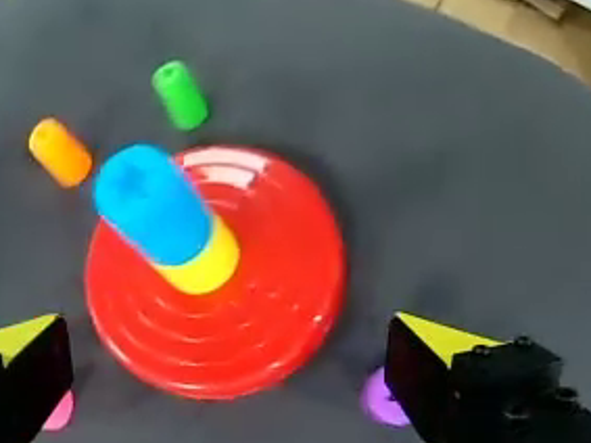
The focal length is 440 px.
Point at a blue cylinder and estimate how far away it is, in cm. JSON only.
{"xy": [149, 201], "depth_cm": 18.1}
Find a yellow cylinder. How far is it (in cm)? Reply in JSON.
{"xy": [209, 270], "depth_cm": 24.1}
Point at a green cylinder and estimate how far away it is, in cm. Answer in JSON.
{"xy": [180, 97], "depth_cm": 33.1}
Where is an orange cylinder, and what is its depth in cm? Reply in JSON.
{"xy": [55, 149], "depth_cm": 32.3}
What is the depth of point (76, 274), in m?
0.310
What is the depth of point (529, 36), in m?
1.215
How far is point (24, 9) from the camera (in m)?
0.542
